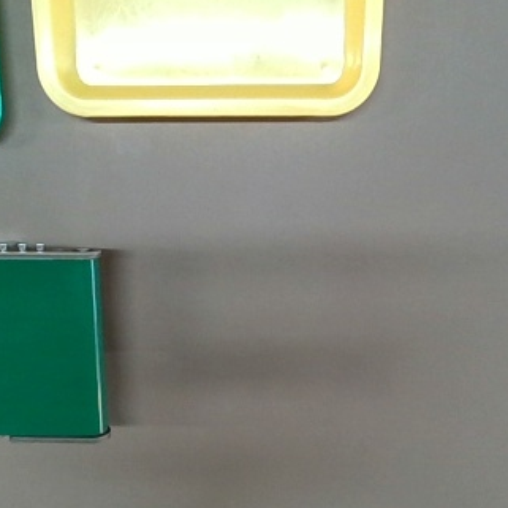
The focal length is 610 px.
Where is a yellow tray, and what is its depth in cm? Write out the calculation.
Pixel: (162, 21)
Edge pixels: (35, 22), (380, 22)
Span in the image = 380 - 35 = 345 px
Real span ~ 26.4 cm
Distance = focal length * real span / span in the image = 610 * 26.4 / 345 = 46.7 cm
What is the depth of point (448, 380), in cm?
56.4
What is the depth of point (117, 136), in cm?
51.1
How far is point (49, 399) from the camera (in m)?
0.501
